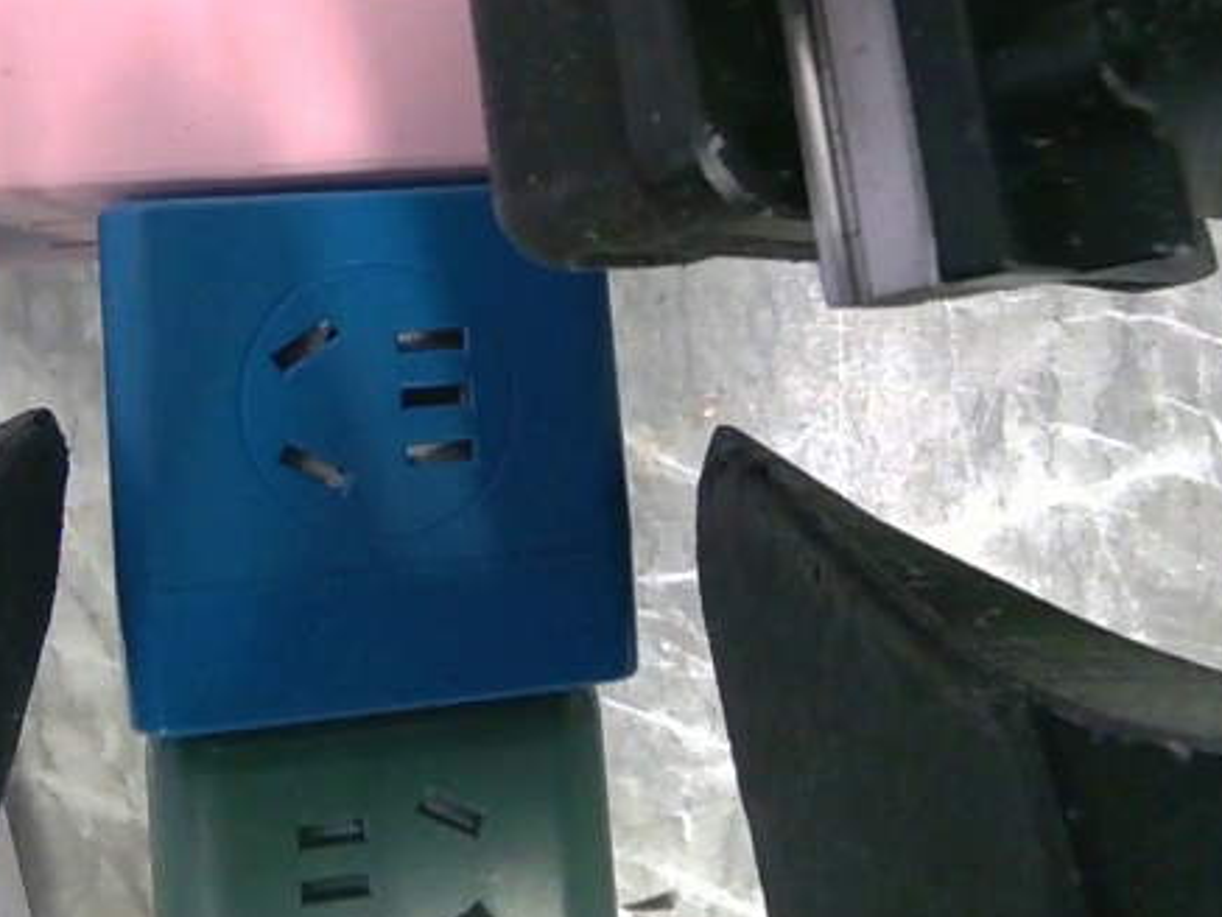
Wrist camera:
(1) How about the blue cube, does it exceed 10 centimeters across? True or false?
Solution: False
